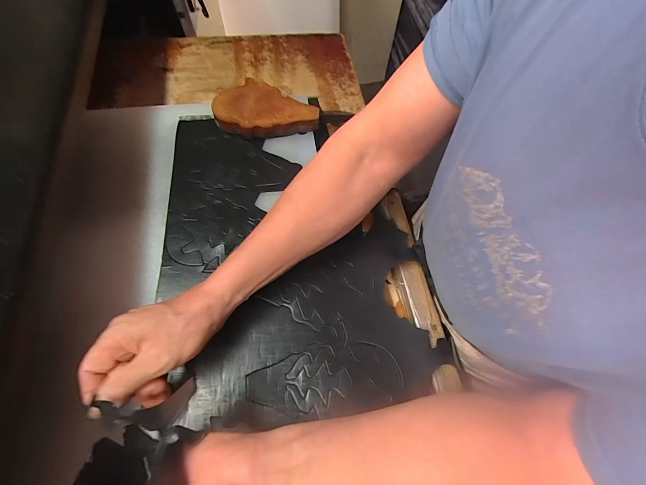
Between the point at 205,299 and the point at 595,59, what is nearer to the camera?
the point at 595,59

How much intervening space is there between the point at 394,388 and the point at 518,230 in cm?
19.7

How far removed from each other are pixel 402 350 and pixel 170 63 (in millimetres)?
642

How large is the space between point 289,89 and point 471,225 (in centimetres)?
44.9

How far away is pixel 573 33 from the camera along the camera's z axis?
170 mm

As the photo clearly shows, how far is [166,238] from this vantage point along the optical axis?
15.80 inches

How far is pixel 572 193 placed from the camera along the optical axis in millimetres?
180

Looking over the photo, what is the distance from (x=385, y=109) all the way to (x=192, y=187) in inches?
11.18

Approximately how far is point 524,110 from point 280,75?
50.2 cm

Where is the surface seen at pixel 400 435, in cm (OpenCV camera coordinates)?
(6.1, 15.0, 24.5)

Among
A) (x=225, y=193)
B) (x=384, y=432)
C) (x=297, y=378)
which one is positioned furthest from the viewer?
(x=225, y=193)

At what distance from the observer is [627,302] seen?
0.173 metres

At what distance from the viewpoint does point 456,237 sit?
12.07 inches

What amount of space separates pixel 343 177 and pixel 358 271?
124mm

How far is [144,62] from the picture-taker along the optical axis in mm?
593

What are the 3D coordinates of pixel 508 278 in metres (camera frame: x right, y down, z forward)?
(0.144, 0.028, 0.245)

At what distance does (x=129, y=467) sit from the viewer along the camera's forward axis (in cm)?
23.1

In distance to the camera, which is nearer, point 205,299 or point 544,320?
point 544,320

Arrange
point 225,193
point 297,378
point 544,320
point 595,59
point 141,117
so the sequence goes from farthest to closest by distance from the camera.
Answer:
1. point 141,117
2. point 225,193
3. point 297,378
4. point 544,320
5. point 595,59

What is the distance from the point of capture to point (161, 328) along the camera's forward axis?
0.907 ft

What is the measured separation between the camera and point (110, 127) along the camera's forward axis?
1.582 feet

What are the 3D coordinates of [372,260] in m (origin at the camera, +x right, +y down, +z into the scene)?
(0.063, 0.022, 0.396)

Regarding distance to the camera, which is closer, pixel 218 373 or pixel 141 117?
pixel 218 373
